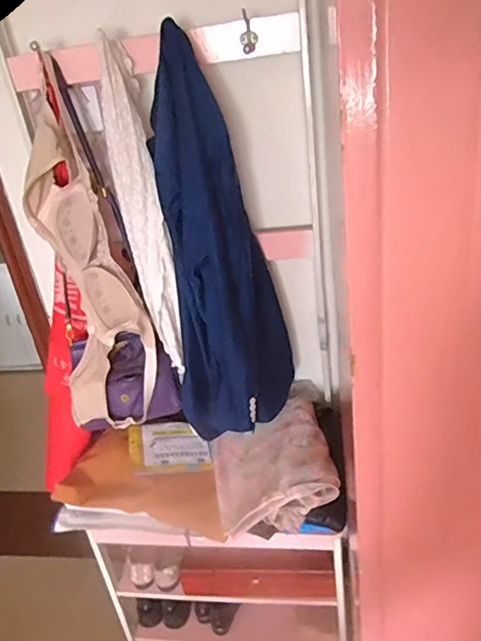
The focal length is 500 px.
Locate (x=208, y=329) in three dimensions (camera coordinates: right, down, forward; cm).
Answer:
(-6.4, 1.8, 100.7)

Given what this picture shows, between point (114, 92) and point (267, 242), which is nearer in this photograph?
point (114, 92)

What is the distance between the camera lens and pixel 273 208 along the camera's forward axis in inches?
40.55

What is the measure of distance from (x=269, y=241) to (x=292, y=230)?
5.9cm

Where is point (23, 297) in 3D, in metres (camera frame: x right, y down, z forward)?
(-0.534, -0.055, 1.241)

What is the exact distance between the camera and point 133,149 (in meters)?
0.913

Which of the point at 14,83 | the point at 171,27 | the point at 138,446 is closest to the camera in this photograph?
the point at 171,27

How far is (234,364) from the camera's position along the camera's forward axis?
101.7 cm

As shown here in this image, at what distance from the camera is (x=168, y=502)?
1082mm

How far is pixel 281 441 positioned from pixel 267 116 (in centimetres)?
61.9

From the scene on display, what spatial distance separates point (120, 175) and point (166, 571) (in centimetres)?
95.0

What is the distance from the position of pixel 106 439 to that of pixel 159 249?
0.499m

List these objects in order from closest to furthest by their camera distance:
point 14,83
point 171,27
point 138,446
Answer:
point 171,27
point 14,83
point 138,446

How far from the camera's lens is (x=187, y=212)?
93.1 cm

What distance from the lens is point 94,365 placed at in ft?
3.451

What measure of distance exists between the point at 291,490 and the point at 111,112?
2.545ft

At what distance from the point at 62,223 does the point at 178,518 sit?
2.160 feet

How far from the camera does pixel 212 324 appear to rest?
39.45 inches

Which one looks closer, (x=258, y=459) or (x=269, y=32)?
(x=269, y=32)

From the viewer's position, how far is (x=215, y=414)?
1049mm

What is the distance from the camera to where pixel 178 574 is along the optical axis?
124.8 cm

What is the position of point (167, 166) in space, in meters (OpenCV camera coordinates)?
(-0.130, -0.276, 0.902)

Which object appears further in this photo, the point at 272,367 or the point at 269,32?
the point at 272,367
